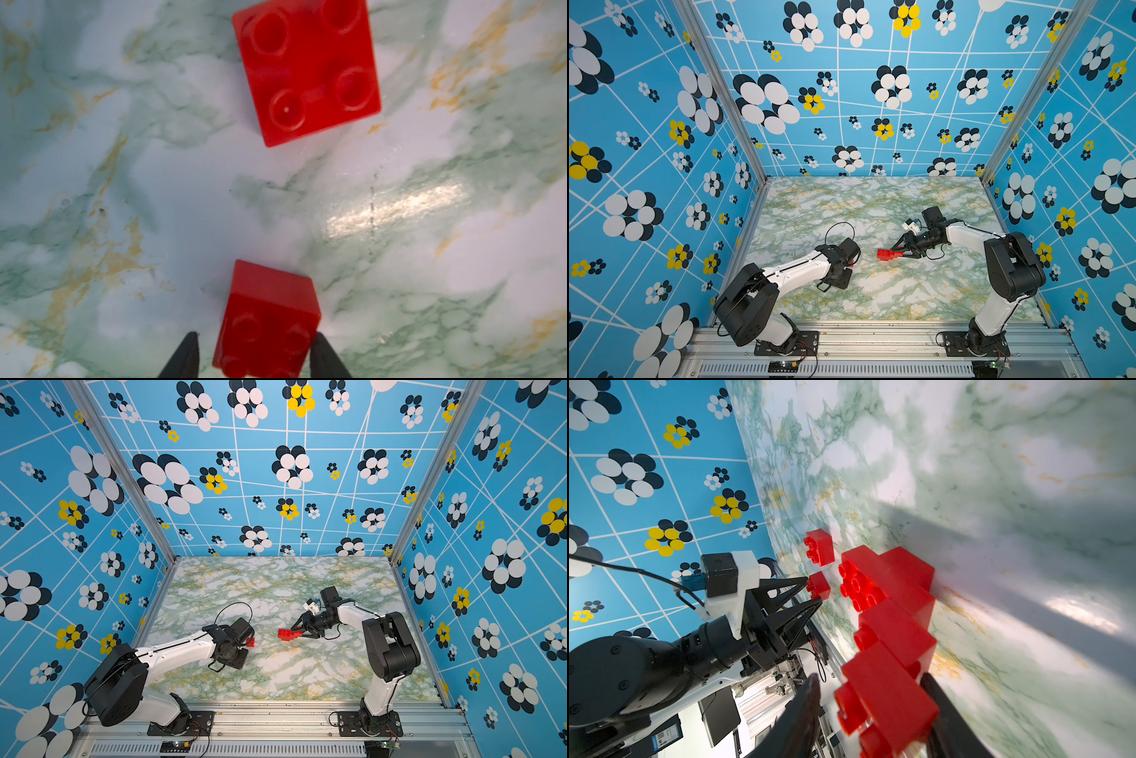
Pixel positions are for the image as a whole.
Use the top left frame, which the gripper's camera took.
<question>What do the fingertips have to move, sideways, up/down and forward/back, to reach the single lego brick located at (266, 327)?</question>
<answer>right 0.6 cm, up 1.2 cm, back 0.2 cm</answer>
